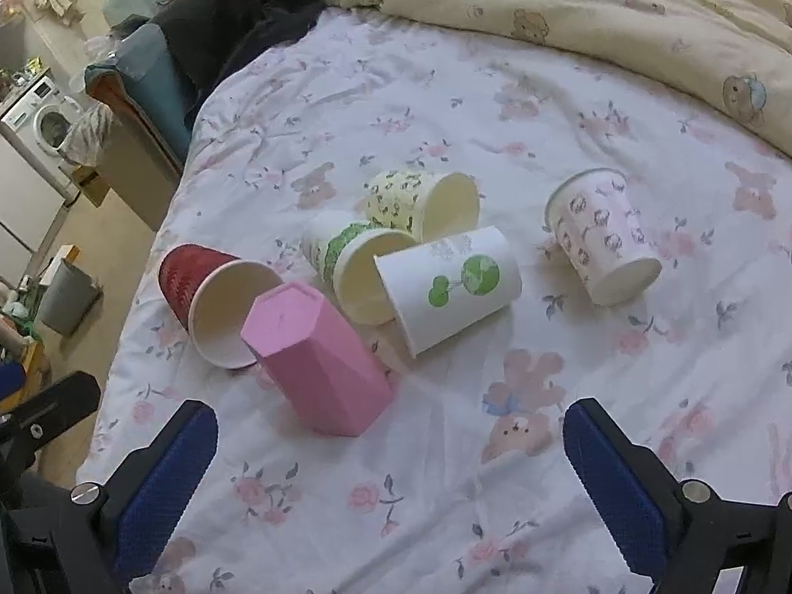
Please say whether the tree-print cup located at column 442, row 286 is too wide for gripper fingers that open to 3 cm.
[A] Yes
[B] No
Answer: [A] Yes
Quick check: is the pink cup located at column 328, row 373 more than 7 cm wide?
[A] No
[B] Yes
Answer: [A] No
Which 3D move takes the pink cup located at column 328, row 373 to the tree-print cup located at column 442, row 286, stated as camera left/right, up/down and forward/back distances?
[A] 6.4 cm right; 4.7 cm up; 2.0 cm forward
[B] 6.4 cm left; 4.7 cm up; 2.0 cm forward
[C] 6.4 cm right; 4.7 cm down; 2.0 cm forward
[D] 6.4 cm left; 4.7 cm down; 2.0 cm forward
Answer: [A] 6.4 cm right; 4.7 cm up; 2.0 cm forward
